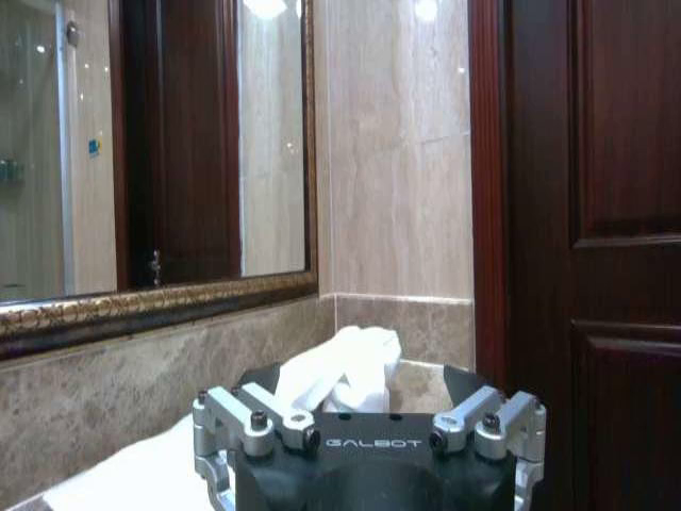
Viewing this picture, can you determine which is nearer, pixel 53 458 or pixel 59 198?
pixel 53 458

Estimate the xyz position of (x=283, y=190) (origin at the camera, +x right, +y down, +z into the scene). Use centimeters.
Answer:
(-19.3, -16.2, 109.6)

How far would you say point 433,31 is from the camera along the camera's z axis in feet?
2.79

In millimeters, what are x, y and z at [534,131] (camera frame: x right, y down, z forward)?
(452, -227, 822)

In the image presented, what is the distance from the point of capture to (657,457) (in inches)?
28.59

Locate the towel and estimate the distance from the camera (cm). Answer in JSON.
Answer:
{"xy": [341, 372], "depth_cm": 60.1}

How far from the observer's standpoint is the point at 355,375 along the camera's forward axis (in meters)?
0.59

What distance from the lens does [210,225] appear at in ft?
4.56

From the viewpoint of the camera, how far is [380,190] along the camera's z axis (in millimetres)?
925

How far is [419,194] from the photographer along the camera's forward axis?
86.9cm

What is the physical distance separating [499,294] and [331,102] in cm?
60.2

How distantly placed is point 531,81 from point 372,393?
67.8cm

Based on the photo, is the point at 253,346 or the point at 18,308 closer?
the point at 18,308

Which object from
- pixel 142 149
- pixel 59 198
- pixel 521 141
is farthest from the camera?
pixel 59 198

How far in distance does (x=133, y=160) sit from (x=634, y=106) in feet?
5.72

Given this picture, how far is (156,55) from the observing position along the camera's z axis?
5.161 ft

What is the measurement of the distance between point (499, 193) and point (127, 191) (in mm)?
1491

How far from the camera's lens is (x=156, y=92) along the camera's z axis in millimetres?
1579
